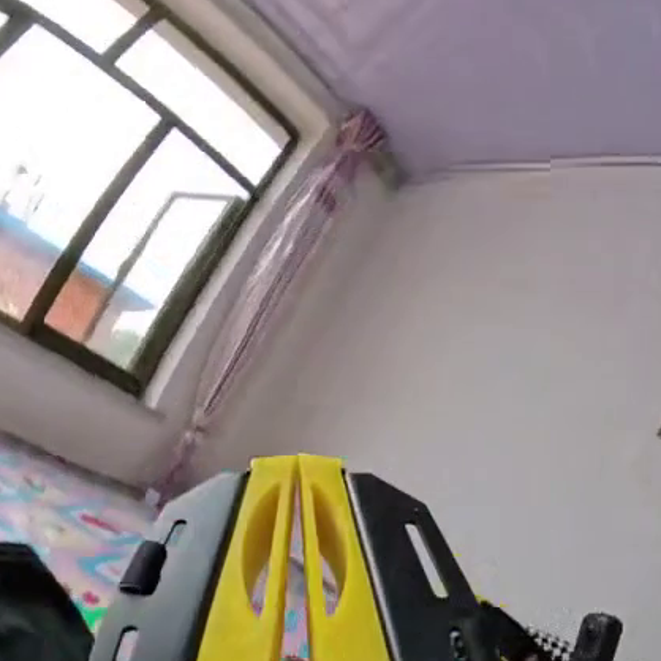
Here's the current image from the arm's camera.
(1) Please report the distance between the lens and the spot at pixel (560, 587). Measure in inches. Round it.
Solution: 41 in.
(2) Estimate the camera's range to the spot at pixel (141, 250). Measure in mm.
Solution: 1982 mm.
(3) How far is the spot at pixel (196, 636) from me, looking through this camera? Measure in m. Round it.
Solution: 0.06 m.
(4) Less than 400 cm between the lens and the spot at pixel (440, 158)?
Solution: Yes.
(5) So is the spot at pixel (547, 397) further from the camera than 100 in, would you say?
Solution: No.
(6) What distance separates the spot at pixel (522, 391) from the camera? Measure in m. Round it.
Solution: 1.48 m.
